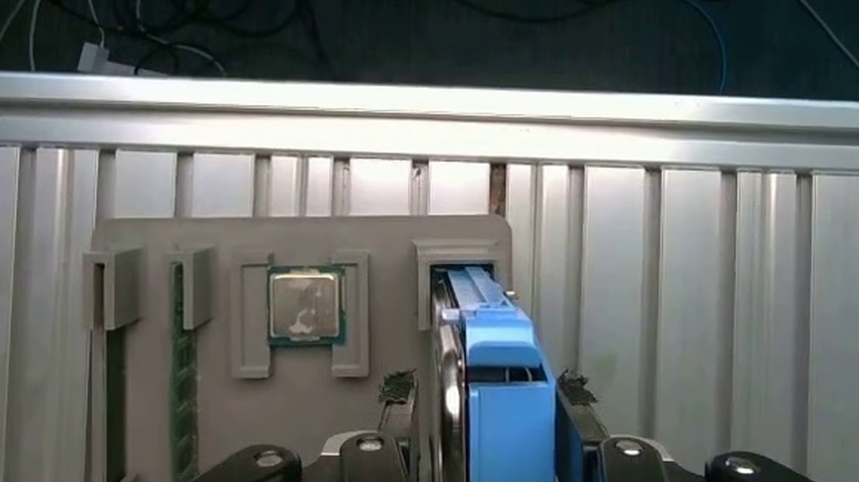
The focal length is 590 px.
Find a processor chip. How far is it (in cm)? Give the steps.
Pixel: (306, 303)
Endpoints: (306, 267), (306, 344)
Apparent size = 344 - 267 = 77 px
Real size: about 3.7 cm
Depth = focal length * real size / apparent size = 590 * 3.7 / 77 = 28.4 cm
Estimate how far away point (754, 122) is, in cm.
30.1
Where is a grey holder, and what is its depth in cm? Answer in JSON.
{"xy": [149, 241], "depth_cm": 28.6}
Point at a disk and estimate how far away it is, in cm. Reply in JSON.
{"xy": [496, 410], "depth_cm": 13.7}
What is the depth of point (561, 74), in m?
1.13
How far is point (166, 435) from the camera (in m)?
0.28
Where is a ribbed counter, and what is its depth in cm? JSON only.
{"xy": [727, 297], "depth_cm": 30.0}
